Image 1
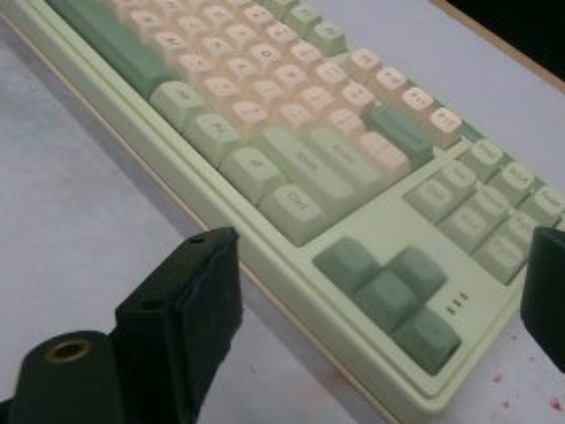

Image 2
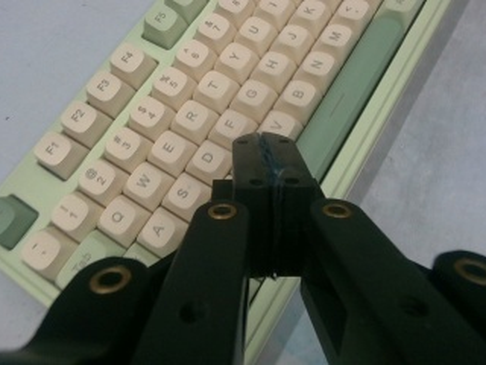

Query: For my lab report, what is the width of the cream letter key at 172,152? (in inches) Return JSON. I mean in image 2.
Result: {"answer_in": 0.7}
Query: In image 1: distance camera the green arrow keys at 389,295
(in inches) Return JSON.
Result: {"answer_in": 6.0}
